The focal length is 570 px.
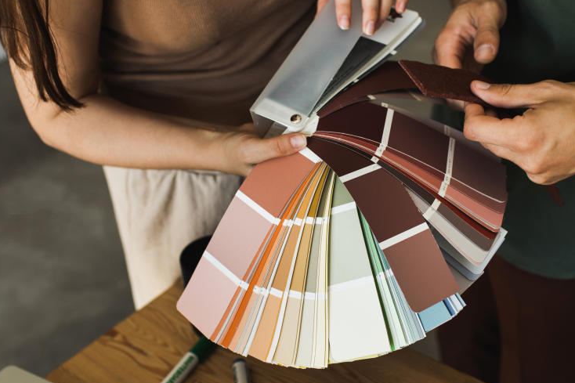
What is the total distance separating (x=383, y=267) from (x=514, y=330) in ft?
2.25

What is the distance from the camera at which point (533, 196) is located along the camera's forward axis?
1.02 m

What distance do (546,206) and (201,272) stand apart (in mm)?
671

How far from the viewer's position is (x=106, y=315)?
2116mm

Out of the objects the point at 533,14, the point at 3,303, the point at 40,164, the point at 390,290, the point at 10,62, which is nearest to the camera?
the point at 390,290

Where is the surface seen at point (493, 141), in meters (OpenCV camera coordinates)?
(0.25, -0.06, 0.67)

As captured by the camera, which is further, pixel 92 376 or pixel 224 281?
pixel 92 376

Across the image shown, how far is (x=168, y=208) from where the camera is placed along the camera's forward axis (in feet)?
3.27

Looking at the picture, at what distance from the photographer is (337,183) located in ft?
2.11

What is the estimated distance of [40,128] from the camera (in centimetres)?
86

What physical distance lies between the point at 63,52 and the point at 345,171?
41cm

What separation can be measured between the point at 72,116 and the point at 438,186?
1.73ft

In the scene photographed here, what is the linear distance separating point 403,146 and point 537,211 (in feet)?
1.68

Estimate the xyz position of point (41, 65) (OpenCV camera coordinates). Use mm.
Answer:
(-296, -152, 692)

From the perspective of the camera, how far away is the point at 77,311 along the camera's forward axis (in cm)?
213

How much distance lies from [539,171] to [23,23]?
0.65m

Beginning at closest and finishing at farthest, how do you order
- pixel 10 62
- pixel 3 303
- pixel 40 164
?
pixel 10 62, pixel 3 303, pixel 40 164

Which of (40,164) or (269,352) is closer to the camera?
(269,352)

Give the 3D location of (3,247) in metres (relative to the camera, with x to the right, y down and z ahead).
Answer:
(-1.17, 0.23, 2.36)

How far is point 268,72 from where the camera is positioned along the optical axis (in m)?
0.96

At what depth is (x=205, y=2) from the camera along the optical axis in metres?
0.79

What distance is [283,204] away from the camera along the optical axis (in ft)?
2.03

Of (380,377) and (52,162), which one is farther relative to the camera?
(52,162)
